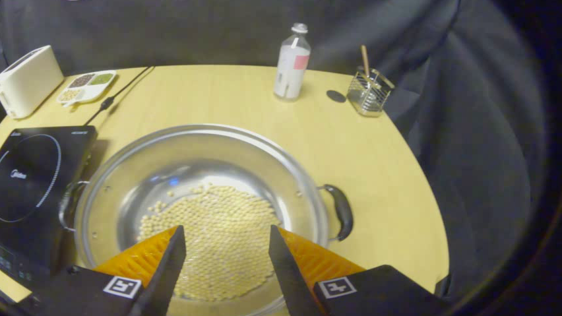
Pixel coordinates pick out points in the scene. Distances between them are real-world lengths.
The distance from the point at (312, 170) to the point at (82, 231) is 34.3cm.
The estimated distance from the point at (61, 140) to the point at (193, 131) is 23.9cm.
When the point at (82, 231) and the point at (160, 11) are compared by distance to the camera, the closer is the point at (82, 231).
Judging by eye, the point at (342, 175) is 36.3cm from the camera.
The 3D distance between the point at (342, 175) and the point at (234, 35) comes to 46.2cm.
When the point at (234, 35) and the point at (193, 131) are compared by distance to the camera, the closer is the point at (193, 131).
